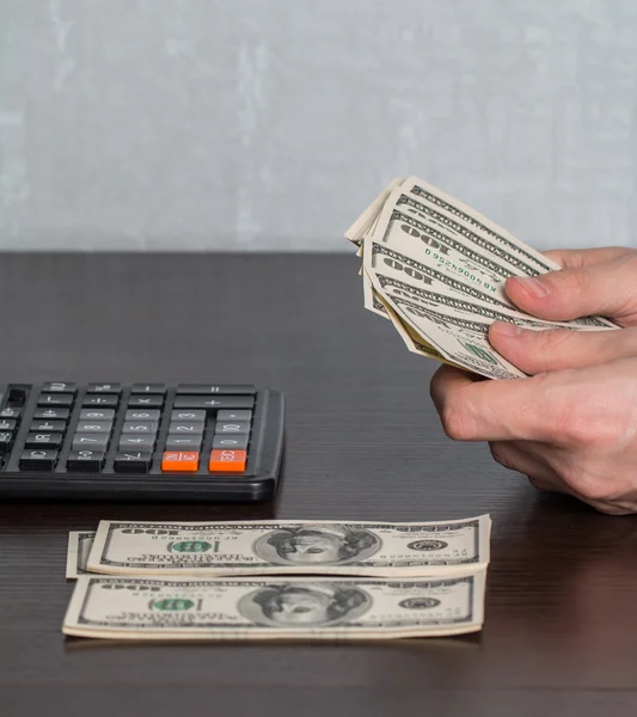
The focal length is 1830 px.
Distance between the black calculator key near (216, 388) and the hundred dollar bill near (274, 610) please 18.9 centimeters.
What's the spatial distance between the surface at (154, 357) and the surface at (154, 422)? 15.9 centimeters.
Please tell me the depth of the hundred dollar bill near (274, 610) as seen from the camera. 65.6 centimeters.
Which is closer to the camera if you compare the surface at (154, 357) and the surface at (245, 461)? The surface at (245, 461).
So how far away from us is the black calculator key near (216, 388) in this picture? 82.7 centimeters.
